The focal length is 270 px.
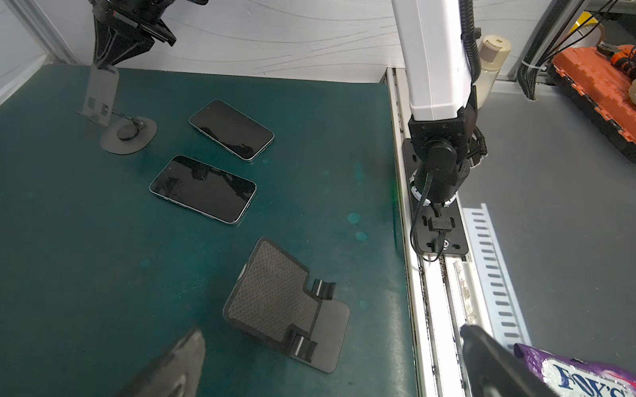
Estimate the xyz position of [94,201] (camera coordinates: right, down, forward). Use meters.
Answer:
(-0.317, 0.004, 0.401)

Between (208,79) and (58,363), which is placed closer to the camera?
(58,363)

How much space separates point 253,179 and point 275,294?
0.223 meters

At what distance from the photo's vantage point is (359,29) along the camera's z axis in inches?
20.28

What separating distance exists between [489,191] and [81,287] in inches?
22.31

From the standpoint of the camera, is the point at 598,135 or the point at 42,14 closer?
the point at 598,135

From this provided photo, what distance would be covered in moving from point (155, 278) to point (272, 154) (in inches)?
9.00

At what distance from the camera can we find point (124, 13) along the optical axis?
327 mm

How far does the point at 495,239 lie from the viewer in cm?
36.3

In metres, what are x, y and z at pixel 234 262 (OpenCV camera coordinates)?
(-0.106, 0.077, 0.352)

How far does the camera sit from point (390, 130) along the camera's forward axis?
1.553ft

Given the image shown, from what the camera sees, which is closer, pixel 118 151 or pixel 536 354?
pixel 536 354

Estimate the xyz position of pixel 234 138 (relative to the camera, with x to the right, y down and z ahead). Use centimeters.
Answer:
(-13.9, -9.5, 45.8)

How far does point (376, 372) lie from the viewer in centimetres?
28.8

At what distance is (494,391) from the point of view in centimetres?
7.9

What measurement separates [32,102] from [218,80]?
1.069ft

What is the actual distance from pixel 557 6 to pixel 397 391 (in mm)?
640

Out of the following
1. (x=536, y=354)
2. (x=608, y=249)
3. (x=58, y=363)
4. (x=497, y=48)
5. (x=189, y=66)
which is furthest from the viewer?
(x=189, y=66)

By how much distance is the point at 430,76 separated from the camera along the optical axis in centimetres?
23.8

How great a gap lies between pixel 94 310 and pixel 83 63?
589mm

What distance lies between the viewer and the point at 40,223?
382mm

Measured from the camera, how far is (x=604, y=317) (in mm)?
309

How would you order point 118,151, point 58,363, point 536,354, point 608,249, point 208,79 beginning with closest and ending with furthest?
point 536,354 < point 58,363 < point 608,249 < point 118,151 < point 208,79
